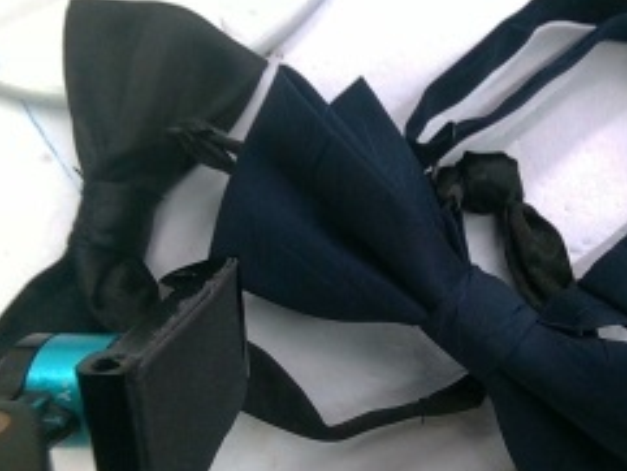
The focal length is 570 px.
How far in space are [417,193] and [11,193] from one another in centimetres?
11.3

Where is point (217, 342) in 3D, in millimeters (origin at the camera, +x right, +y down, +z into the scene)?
(-15, 17, 91)

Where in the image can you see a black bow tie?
(123,121)

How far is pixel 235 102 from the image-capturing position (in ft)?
0.463

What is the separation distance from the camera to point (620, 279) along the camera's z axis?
0.105 meters

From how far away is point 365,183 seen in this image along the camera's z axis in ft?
0.306

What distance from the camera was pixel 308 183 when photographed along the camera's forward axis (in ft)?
0.328

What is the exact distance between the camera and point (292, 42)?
15.4 cm

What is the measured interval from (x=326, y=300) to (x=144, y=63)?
7.5 centimetres

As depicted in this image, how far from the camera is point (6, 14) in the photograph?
167 millimetres

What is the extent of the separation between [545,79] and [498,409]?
87 mm

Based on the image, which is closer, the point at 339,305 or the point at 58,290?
the point at 339,305

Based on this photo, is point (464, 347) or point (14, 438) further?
point (464, 347)

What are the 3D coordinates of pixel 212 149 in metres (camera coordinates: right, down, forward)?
(-0.021, -0.018, 0.128)

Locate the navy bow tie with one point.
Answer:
[456, 303]

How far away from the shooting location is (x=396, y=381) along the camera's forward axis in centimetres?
13.2

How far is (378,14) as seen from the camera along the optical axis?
0.152 m
